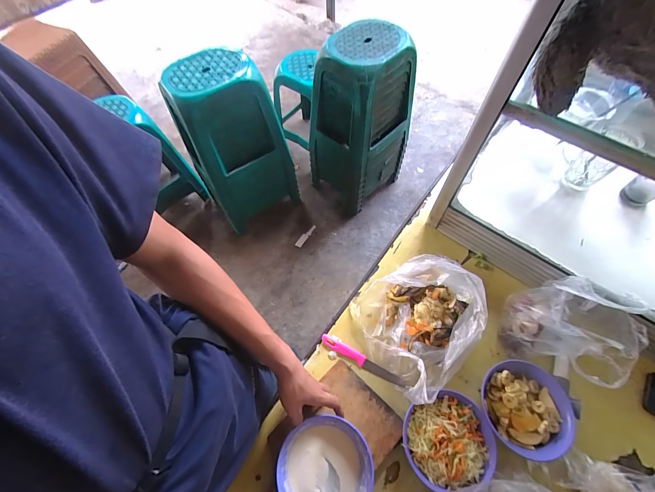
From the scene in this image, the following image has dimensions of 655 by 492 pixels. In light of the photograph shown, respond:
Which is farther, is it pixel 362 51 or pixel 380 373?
pixel 362 51

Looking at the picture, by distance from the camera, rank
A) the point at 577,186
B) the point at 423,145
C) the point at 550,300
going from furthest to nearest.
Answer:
the point at 423,145 → the point at 577,186 → the point at 550,300

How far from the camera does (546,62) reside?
399mm

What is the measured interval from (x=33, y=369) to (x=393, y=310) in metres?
0.576

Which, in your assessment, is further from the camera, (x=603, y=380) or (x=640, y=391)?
(x=640, y=391)

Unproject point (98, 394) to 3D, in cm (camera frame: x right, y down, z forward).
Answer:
(-16.1, 10.5, 21.5)

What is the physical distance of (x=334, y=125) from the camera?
1.383 m

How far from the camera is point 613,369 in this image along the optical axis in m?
0.536

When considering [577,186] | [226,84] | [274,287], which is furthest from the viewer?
[274,287]

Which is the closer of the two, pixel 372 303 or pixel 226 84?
pixel 372 303

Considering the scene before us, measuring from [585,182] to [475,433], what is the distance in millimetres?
610

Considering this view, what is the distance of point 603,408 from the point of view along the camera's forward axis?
2.008ft

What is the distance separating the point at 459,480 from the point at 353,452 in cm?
17.2

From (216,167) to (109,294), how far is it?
45.78 inches

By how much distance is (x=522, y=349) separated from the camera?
1.952 ft

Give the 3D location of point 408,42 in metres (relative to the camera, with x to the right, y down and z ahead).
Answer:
(0.314, -0.790, 1.179)

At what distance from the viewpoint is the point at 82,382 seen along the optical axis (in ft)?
0.665

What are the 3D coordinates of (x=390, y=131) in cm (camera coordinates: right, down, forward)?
(29.8, -53.9, 143.4)

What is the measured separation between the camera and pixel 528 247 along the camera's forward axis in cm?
63.7

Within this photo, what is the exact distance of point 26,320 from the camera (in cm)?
16.6

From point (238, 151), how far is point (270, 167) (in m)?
0.176

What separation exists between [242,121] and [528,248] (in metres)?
1.084

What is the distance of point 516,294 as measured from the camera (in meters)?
0.667
